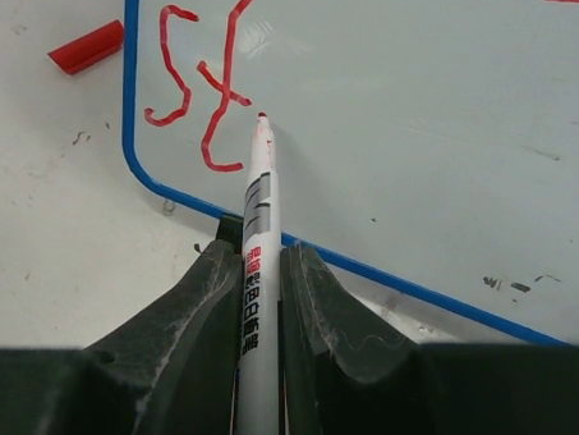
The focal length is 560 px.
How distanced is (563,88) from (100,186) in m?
0.206

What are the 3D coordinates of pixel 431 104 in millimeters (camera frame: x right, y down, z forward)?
(46, -37, 181)

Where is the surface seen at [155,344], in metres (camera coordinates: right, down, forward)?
(-0.019, 0.018, 0.079)

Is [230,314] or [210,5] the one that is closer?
[230,314]

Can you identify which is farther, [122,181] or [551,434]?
[122,181]

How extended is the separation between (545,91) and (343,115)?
6.4 centimetres

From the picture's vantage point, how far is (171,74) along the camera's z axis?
0.211 meters

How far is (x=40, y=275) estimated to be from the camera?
0.847 feet

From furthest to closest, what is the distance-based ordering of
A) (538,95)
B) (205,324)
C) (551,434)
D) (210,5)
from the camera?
(210,5), (538,95), (205,324), (551,434)

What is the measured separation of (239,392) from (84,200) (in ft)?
0.623

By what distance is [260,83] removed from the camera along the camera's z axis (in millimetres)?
199

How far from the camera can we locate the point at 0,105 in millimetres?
290

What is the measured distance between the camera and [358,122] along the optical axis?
0.193m

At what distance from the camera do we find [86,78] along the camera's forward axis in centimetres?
29.1

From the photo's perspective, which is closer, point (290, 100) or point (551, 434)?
point (551, 434)

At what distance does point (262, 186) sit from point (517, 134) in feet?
0.271

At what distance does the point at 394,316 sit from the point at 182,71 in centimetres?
13.5

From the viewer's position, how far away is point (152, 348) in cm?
7.7

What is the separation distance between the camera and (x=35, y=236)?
265 mm

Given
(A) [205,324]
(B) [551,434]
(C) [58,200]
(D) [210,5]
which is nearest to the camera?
(B) [551,434]

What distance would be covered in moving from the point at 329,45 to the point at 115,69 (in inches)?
6.12

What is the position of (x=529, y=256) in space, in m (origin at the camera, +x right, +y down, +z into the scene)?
(0.083, 0.013, 0.195)

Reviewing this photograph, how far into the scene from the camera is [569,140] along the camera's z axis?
17.1 centimetres
